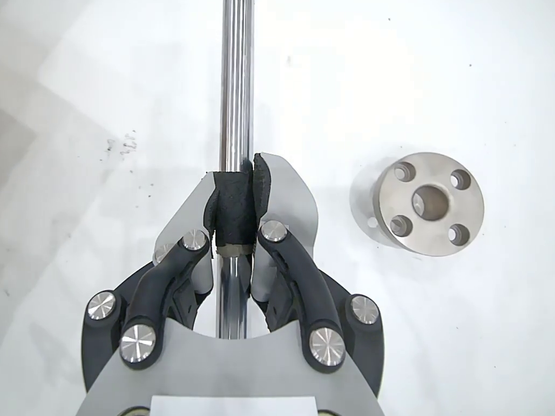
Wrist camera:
Q: distance from camera to the counter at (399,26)?
A: 18.2 centimetres
Q: Range to the rod?
A: 12.5 centimetres
Q: How wide is the flange where the fingers would close on it?
A: 6.1 centimetres
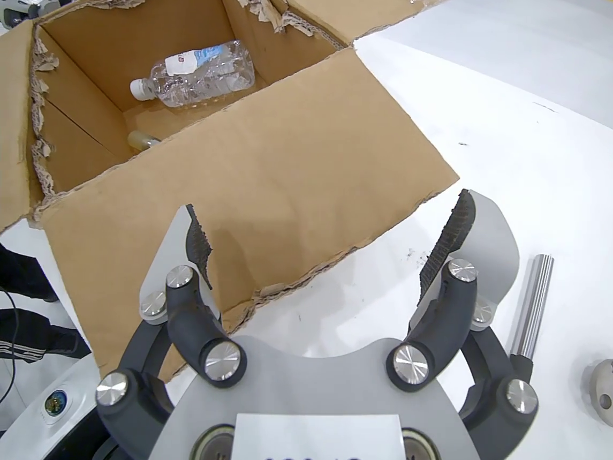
Q: distance from camera to the bottle?
A: 35.3 centimetres
Q: Range to the metal rod?
A: 23.5 centimetres
Q: How wide is the bottle where the fingers would close on it?
A: 7.3 centimetres
